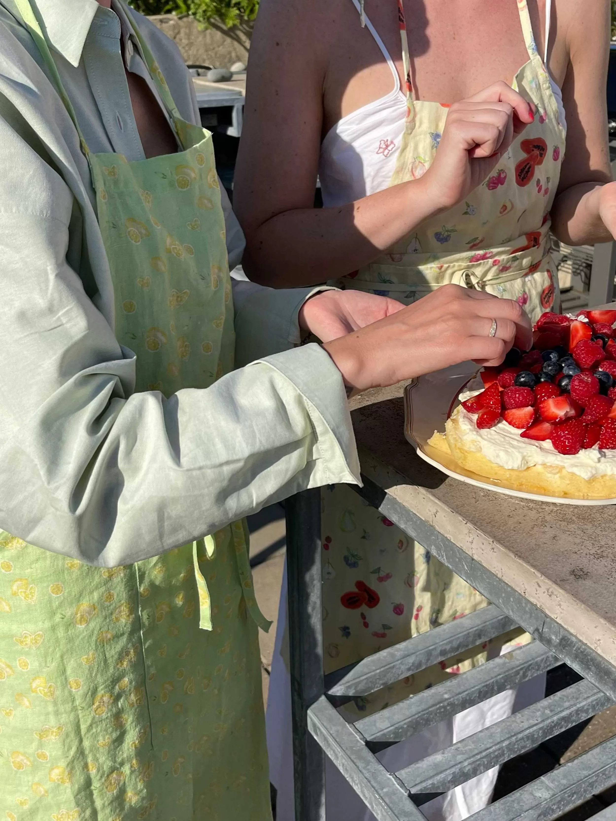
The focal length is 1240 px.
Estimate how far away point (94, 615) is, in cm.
111.7
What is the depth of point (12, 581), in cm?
109.5
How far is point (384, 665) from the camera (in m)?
1.388
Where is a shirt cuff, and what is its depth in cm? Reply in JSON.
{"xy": [322, 413], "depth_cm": 101.6}
